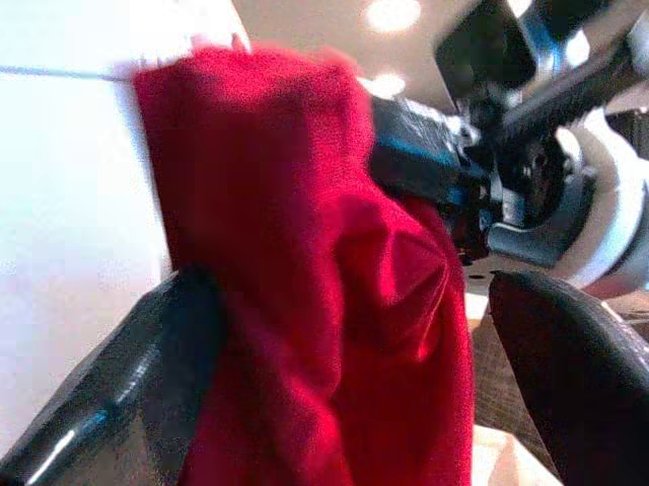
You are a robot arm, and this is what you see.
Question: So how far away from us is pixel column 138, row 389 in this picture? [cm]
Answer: Estimated at 6.0 cm.

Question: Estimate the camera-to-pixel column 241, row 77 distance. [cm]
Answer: Looks like 8.2 cm.

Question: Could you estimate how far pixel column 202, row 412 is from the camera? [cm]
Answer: Depth: 8.2 cm.

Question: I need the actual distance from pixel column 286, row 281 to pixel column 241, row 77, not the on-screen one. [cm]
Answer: About 4.2 cm apart.

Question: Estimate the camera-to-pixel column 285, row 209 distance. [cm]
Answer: 7.3 cm.

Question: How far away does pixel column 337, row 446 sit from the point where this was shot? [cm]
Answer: 9.5 cm from the camera.

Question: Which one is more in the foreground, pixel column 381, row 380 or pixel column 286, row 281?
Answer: Pixel column 286, row 281 is closer to the camera.

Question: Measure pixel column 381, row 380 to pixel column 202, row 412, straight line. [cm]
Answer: I get 4.7 cm.

